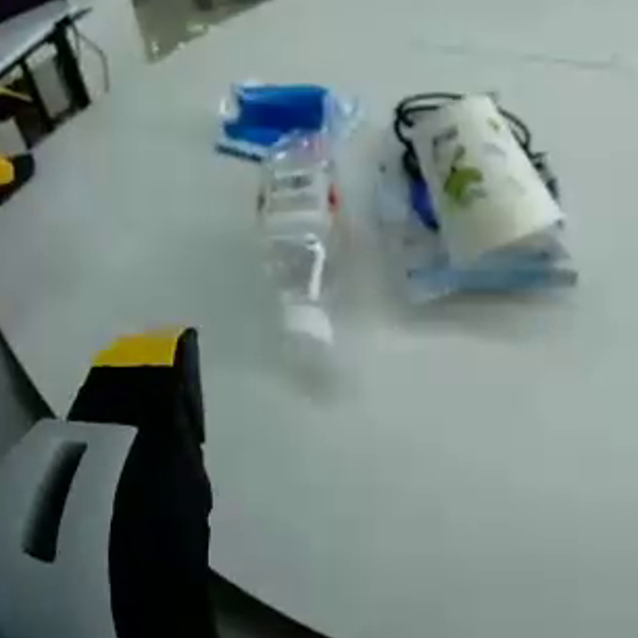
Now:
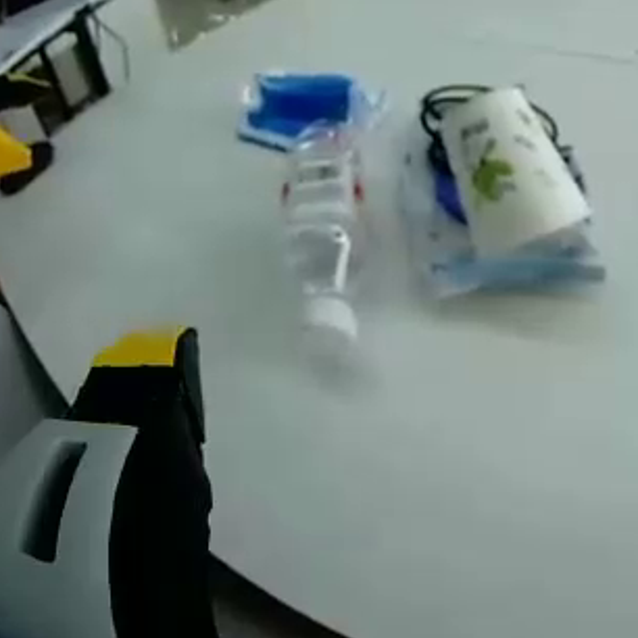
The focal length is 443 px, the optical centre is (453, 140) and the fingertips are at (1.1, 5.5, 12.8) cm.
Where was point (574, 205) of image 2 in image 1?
[545, 210]
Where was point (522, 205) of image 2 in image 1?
[492, 211]
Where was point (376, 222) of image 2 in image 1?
[351, 229]
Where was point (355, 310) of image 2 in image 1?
[331, 318]
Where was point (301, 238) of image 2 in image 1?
[276, 247]
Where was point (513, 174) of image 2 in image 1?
[483, 181]
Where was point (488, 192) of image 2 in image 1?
[460, 199]
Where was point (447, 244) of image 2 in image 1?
[421, 251]
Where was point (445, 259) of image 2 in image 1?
[419, 265]
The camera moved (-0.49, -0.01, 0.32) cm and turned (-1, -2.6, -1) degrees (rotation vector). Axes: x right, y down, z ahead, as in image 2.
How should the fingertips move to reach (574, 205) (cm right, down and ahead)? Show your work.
Match in image 1: (545, 210)
Lens distortion: small
Corrected for the turn = (545, 210) rotated by (1, 2.6, 1) degrees = (565, 205)
Shift in x = 565 - 574 = -9 px, too small to triangulate
Estimated depth ≈ 21.7 cm
Right of the camera ≈ 6.1 cm
Down from the camera ≈ 3.3 cm
From the fingertips = (right, down, depth) - fingertips = (6.1, 3.3, 21.7) - (1.1, 5.5, 12.8) = (5.0, -2.2, 8.9) cm
Between the fingers? no
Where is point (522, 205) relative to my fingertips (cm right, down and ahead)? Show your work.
Match in image 1: (492, 211)
Lens distortion: too large to triangulate
Estimated depth ≈ 21.1 cm
Right of the camera = (x - centre x) * depth / focal length = (522 - 453) * 21.1 / 443 = 3.3 cm
Down from the camera = (y - centre y) * depth / focal length = (205 - 140) * 21.1 / 443 = 3.1 cm
From the fingertips = (right, down, depth) - fingertips = (3.3, 3.1, 21.1) - (1.1, 5.5, 12.8) = (2.2, -2.4, 8.3) cm
Between the fingers? no
